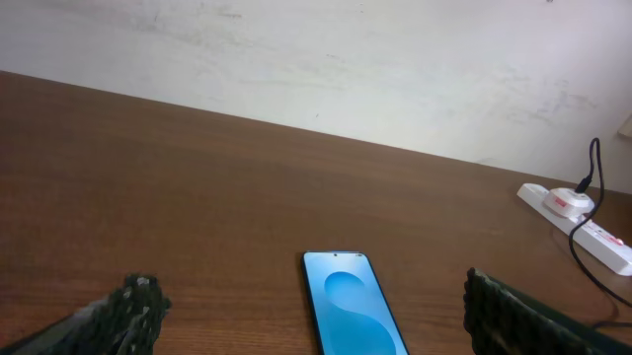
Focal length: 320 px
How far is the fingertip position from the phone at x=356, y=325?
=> Around 210 mm, I'd say.
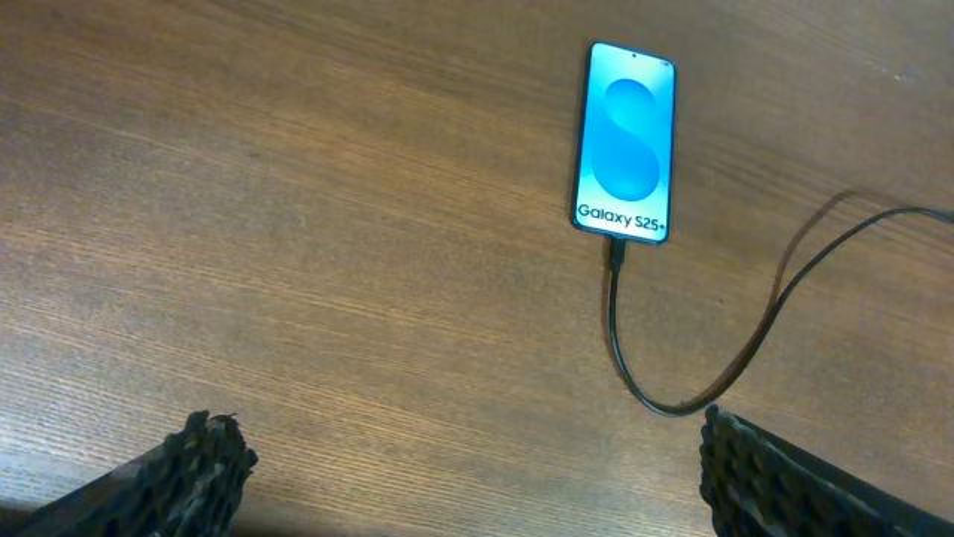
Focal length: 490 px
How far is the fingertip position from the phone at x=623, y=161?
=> Around 315 mm, I'd say.
